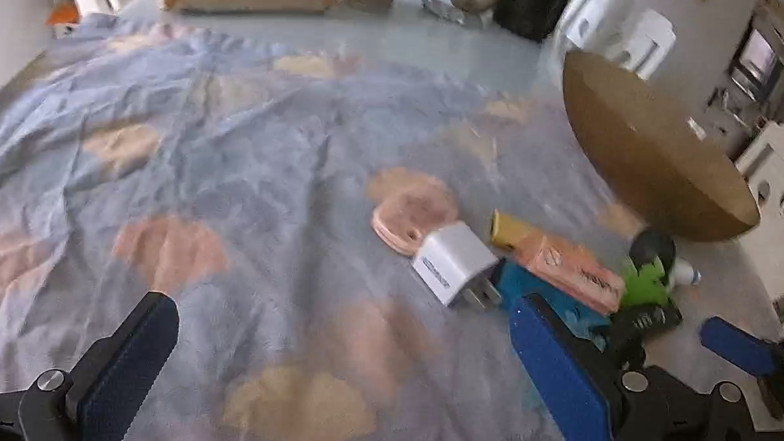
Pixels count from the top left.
Q: Any idea how wide the charger @ (453, 264) is? In centimetres, please. Leave out the unit.
A: 3.4
Q: Compare the cloth-covered counter @ (229, 163) with the charger @ (453, 264): which one is closer to the camera?
A: charger
